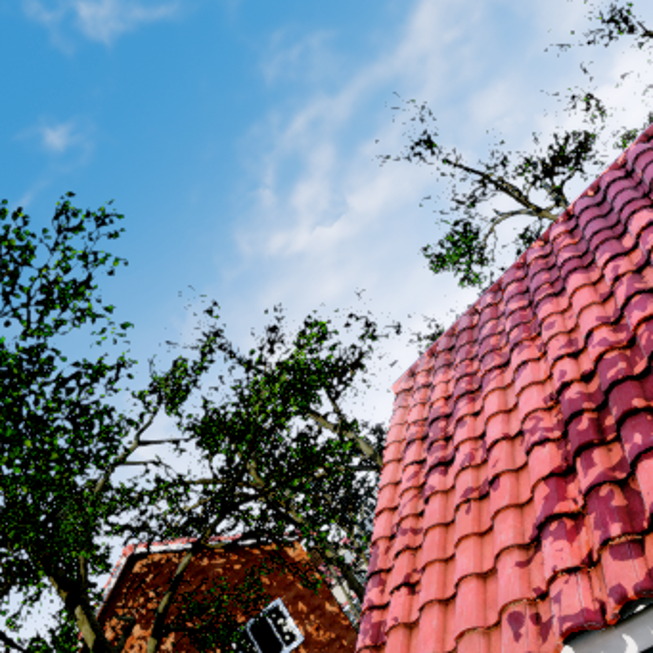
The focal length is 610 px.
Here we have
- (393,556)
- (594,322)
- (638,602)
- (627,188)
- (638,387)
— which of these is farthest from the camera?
(627,188)

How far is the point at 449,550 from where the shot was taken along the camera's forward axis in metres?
7.13

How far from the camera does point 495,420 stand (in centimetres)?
777

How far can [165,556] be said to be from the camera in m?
21.7

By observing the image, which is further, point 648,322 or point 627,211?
point 627,211

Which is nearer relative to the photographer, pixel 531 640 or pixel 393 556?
pixel 531 640

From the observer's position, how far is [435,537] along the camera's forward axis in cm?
739

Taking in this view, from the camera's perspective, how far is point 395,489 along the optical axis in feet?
30.2

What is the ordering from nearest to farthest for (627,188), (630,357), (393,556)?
(630,357)
(393,556)
(627,188)

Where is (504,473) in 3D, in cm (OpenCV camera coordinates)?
(177, 147, 697)

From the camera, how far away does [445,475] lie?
26.8ft

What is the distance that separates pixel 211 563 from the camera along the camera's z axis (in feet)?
71.1

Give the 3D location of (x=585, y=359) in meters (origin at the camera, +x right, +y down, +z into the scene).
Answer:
(2.67, 0.28, 7.09)

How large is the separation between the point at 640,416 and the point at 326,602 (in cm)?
1780

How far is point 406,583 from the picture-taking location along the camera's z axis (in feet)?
24.2

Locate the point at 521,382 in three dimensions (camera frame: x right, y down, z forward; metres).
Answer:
(2.19, 0.57, 7.68)

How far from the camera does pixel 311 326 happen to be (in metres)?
16.5

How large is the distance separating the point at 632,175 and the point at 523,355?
306cm

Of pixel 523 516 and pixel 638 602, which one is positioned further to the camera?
pixel 523 516

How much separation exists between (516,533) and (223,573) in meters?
17.4

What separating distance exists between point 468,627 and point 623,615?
149cm

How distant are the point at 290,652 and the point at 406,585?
1546 centimetres

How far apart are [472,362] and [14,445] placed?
693cm
